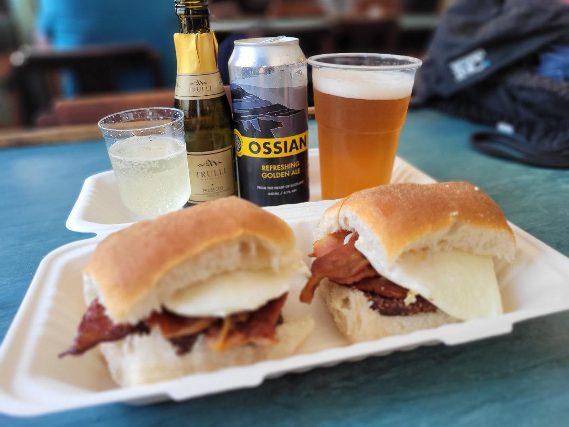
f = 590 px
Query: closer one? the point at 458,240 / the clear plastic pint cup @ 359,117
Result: The point at 458,240, it seems.
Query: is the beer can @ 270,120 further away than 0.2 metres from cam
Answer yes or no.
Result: Yes.
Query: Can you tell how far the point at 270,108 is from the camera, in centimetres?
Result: Looks like 49.9 centimetres.
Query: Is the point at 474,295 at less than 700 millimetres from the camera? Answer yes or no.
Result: Yes.
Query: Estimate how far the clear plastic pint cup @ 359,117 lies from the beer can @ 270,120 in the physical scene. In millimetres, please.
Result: Best guess: 81 millimetres.
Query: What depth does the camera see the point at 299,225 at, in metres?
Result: Estimated at 0.494 metres.
